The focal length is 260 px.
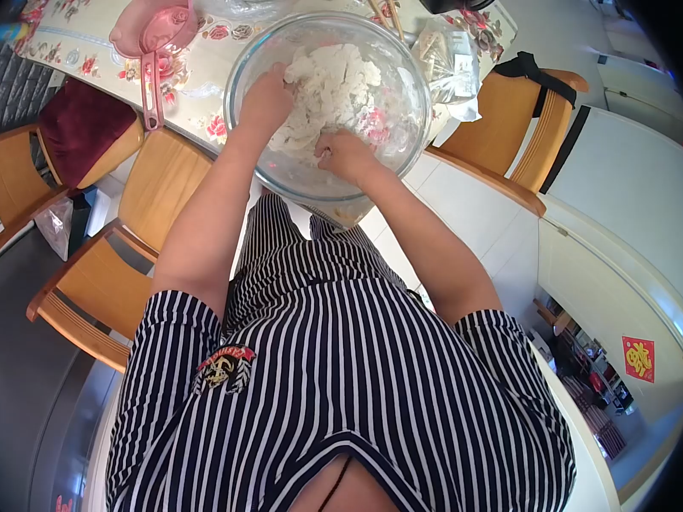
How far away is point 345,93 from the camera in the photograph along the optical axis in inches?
14.50

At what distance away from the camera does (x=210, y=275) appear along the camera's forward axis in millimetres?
230

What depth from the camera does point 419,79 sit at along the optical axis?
12.81 inches

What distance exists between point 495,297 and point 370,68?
0.393 metres

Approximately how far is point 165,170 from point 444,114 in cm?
78.0

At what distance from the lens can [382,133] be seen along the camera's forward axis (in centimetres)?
44.7

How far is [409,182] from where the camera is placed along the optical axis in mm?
1304

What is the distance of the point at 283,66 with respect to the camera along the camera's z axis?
0.990 feet

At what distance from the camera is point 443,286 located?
0.954 ft

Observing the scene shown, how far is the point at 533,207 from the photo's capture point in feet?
1.373

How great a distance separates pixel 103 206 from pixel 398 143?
1236mm

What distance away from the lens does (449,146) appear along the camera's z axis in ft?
2.204

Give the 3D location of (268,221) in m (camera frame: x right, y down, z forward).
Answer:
(-0.193, -0.092, 0.673)

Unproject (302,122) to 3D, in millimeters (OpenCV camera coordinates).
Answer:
(-58, -213, 376)

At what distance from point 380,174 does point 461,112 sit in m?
0.312

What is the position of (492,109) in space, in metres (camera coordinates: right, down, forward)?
(0.455, -0.427, 0.586)

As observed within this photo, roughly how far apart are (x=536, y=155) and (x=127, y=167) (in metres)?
1.506

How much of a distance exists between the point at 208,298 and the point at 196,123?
34.0 cm
